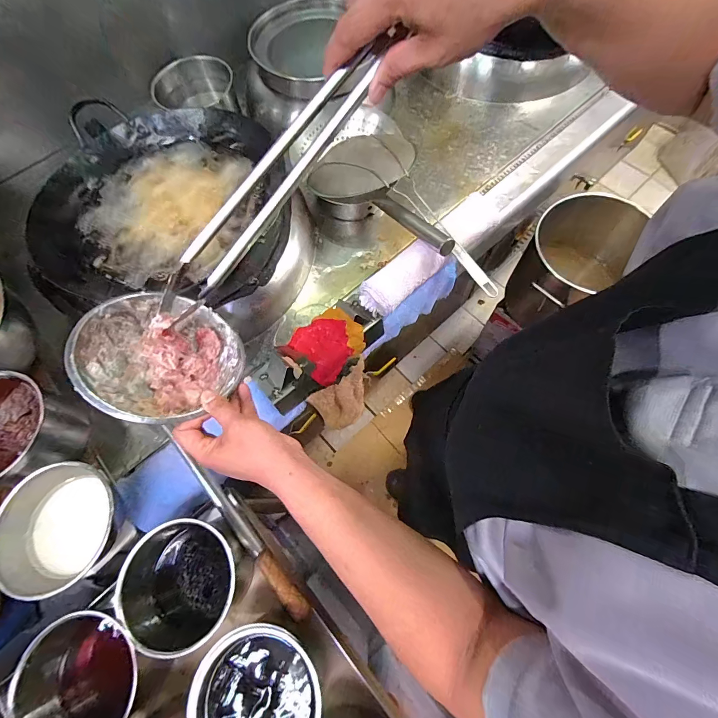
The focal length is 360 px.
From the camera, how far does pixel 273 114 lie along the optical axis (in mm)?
902

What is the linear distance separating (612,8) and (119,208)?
75.3 cm

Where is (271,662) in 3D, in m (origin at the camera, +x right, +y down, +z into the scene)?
(-0.113, 0.389, 0.460)

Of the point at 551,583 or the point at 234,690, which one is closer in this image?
the point at 551,583

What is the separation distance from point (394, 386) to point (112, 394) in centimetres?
112.7

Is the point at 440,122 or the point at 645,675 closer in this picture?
the point at 645,675

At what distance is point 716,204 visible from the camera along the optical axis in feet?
0.64

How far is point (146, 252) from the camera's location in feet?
2.07

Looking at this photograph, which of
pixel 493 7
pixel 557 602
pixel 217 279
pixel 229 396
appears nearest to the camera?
pixel 557 602

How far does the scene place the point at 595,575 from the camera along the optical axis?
0.549ft

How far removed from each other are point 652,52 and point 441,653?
1.588 ft

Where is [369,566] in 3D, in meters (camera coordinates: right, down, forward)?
(0.009, 0.180, 0.310)

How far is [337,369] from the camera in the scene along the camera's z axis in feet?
2.16

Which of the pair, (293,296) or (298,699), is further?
(293,296)

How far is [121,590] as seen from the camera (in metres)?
0.46

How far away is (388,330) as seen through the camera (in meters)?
0.72

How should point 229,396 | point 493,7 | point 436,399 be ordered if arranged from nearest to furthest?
point 493,7, point 229,396, point 436,399

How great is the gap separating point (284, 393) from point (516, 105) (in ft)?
3.17

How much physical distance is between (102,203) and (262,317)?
355 millimetres

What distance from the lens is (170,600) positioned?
1.717 ft

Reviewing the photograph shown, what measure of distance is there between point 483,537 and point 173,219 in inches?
26.93

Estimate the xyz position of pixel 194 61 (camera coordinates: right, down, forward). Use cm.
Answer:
(-41.0, -74.0, 89.2)

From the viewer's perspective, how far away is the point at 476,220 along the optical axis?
2.606ft
